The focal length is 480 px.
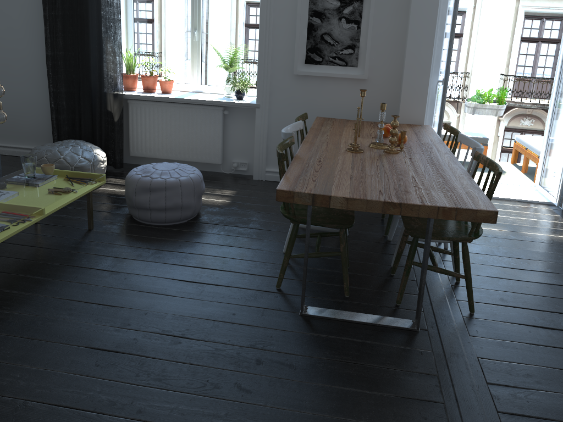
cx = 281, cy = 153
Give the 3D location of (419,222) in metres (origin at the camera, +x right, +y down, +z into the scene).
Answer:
(0.78, 0.39, 2.74)

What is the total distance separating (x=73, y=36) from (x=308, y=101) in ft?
7.77

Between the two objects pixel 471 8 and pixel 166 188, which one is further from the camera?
pixel 471 8

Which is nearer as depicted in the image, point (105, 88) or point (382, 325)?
point (382, 325)

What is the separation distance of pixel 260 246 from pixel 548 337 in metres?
1.77

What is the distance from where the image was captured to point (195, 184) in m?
3.68

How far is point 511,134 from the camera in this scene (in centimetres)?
1251

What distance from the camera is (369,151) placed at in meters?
3.20

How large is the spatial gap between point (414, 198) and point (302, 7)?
2.67 metres

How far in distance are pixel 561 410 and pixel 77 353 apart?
207 cm

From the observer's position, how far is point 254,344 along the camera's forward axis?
2.30 m

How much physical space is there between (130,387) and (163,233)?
1.57 metres

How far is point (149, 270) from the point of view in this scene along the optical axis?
116 inches

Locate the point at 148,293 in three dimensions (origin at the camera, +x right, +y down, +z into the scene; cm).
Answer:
(-74, 78, 270)

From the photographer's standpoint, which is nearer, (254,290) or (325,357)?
(325,357)

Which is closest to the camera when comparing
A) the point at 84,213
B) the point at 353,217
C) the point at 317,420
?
the point at 317,420

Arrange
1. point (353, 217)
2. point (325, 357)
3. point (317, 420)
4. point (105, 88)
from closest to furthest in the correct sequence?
point (317, 420) < point (325, 357) < point (353, 217) < point (105, 88)

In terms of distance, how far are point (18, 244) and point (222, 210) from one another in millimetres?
1487

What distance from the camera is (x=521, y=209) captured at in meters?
4.40

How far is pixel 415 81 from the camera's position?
13.9ft

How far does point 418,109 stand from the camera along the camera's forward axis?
169 inches

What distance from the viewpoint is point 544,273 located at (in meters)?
3.19

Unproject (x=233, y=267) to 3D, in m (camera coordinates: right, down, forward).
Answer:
(-0.30, 0.72, 3.03)
